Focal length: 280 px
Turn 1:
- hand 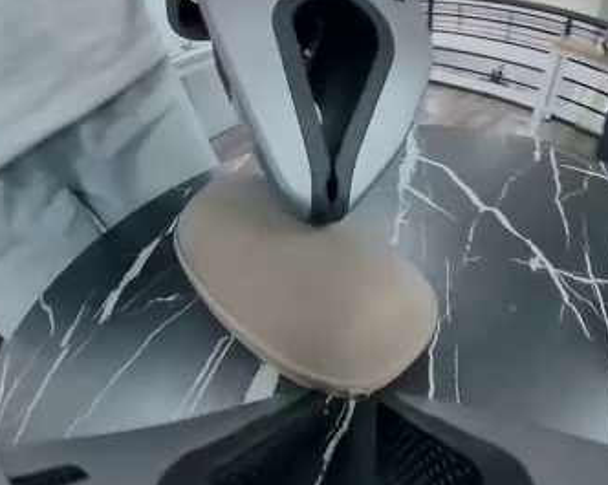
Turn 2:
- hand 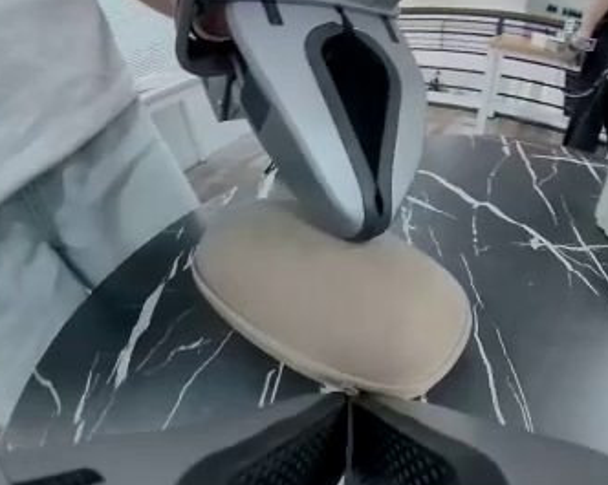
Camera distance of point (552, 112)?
181.6 centimeters
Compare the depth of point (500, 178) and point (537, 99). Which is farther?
point (537, 99)
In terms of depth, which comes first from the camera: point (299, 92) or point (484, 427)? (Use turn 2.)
point (484, 427)
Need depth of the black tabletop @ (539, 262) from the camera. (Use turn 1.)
14.3 centimeters
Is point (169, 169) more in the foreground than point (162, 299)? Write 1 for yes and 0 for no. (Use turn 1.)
0
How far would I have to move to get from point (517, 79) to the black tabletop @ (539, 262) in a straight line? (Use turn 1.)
325.5 centimeters
